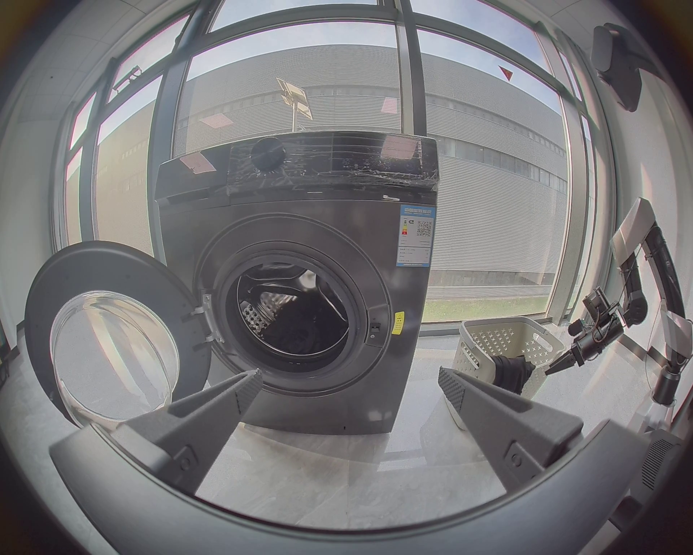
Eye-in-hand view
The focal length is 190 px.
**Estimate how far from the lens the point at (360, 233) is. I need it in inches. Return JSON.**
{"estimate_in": 12.5}

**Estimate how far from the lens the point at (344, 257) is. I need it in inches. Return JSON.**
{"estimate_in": 13.3}

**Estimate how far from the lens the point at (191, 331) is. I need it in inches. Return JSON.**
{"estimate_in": 12.9}

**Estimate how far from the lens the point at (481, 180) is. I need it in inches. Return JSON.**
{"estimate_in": 32.9}

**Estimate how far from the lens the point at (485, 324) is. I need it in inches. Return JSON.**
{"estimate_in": 23.9}

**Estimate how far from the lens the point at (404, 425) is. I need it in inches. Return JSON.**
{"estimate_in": 22.1}

